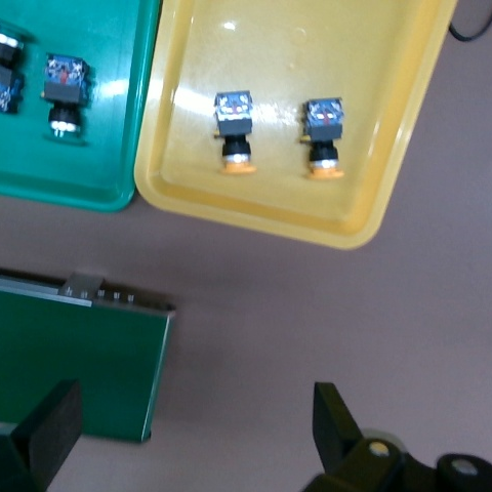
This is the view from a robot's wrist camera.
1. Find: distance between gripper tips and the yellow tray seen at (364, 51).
38.6 cm in a straight line.
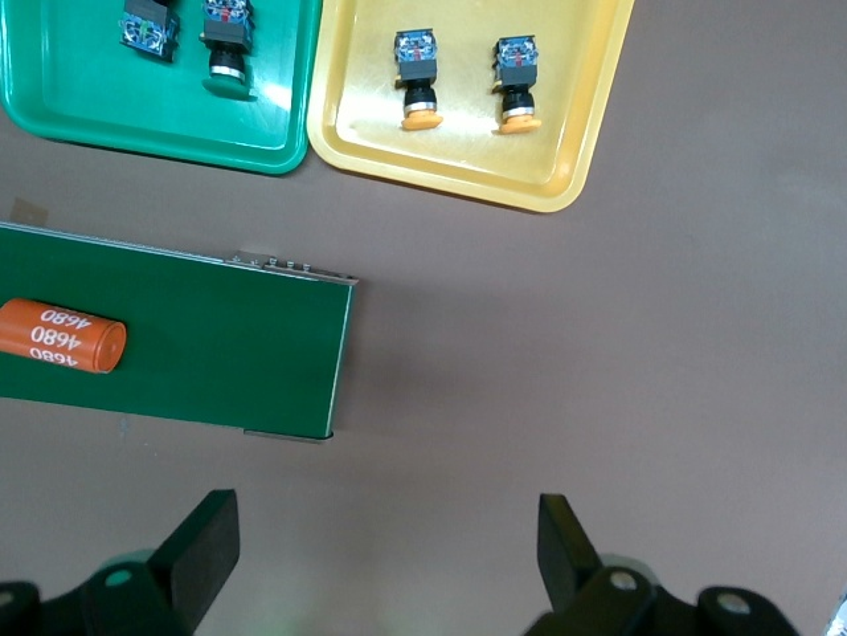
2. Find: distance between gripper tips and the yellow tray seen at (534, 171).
42.0 cm in a straight line.
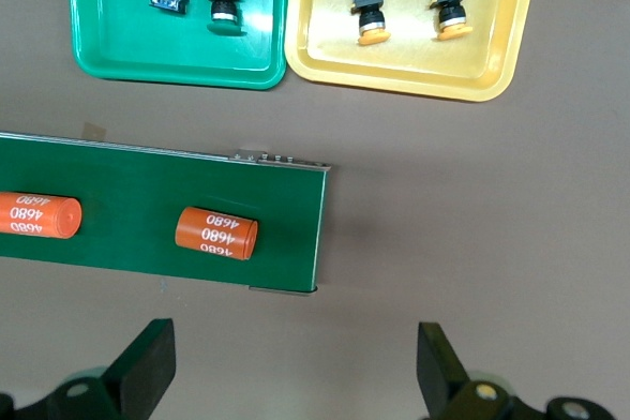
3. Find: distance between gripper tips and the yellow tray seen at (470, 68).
43.1 cm in a straight line.
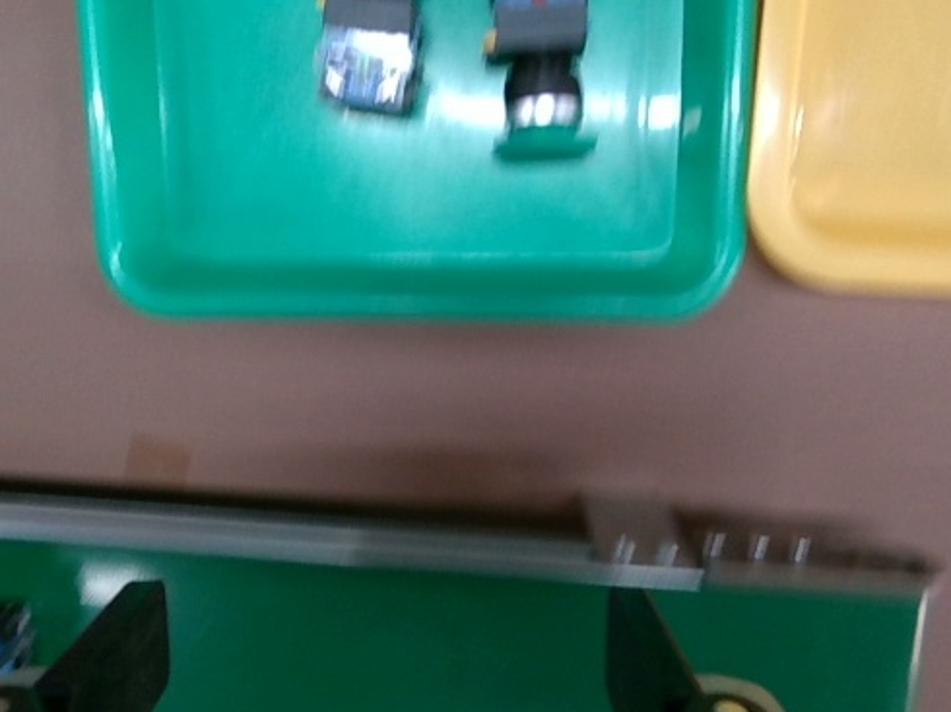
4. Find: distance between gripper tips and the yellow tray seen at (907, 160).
25.8 cm in a straight line.
